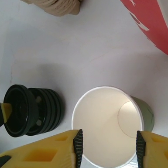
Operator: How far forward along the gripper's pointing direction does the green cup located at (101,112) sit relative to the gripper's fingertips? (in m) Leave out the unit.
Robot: 0.132
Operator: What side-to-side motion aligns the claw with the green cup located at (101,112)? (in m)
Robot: 0.011 left
